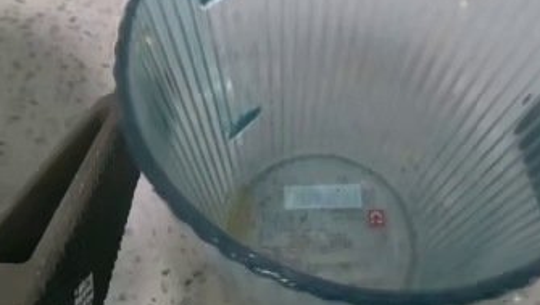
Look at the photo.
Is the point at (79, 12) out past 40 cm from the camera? no
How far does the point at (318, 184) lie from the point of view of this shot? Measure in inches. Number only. 7.0
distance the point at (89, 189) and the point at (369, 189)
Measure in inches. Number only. 4.2
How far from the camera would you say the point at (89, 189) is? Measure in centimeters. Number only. 9.2
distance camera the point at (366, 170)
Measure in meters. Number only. 0.179
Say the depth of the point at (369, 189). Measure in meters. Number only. 0.177
